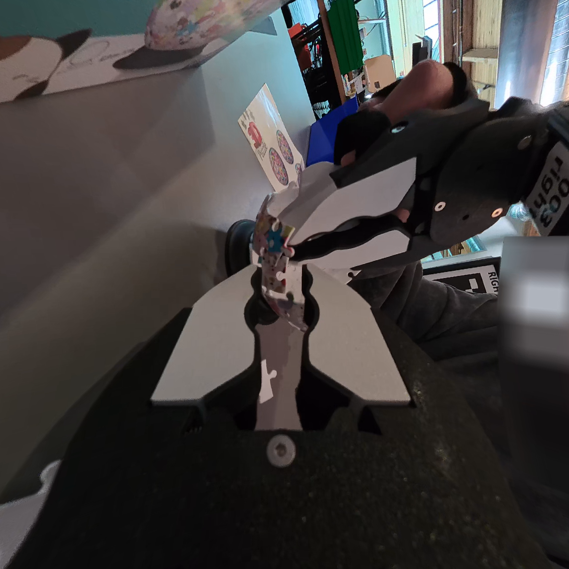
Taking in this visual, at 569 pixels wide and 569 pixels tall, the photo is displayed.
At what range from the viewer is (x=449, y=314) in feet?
1.518

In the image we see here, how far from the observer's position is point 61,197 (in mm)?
88

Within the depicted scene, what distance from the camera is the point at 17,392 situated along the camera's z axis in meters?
0.069

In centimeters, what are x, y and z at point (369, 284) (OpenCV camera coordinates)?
(14.0, 0.0, 39.1)

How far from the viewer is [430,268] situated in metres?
0.949

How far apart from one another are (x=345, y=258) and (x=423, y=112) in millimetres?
83

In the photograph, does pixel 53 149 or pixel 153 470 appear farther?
pixel 53 149

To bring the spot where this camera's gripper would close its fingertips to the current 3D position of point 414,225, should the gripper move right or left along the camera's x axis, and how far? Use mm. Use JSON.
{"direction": "right", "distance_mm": 84}

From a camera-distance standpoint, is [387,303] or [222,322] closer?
[222,322]

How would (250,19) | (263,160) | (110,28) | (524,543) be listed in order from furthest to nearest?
(263,160), (250,19), (110,28), (524,543)

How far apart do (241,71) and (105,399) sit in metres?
0.320

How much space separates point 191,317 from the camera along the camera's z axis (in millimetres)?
89

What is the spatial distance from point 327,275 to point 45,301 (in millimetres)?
106

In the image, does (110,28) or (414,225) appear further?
(414,225)

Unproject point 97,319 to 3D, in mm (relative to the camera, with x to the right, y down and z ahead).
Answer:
(-71, 14, 91)

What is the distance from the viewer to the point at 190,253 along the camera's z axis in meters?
0.140

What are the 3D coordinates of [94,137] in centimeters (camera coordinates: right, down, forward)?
(-8.2, -6.3, 10.3)

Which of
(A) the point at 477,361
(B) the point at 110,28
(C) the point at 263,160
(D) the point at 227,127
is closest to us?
(B) the point at 110,28

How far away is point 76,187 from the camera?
9.3 cm

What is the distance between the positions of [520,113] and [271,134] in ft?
0.815

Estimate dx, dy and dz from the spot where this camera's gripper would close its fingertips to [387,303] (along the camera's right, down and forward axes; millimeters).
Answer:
(195, 46, 306)

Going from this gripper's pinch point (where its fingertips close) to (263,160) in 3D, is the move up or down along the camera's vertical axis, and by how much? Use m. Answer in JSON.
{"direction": "up", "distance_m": 0.127}

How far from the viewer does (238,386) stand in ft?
0.221

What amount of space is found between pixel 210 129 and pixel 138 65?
0.072 m

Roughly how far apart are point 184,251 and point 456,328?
51.3cm

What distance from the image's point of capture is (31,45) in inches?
2.37

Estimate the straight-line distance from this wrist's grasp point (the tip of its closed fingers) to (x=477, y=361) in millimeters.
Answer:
455
